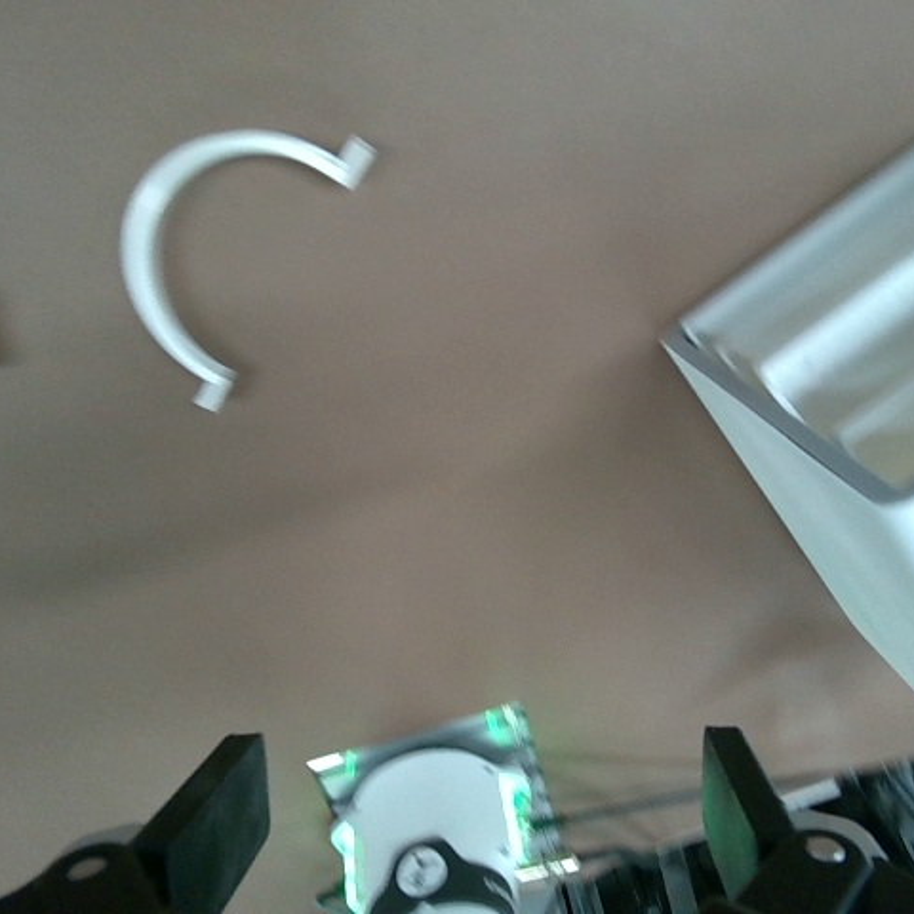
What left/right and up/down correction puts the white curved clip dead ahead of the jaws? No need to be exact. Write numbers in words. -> Left one hundred ninety-seven millimetres and up two hundred sixteen millimetres.
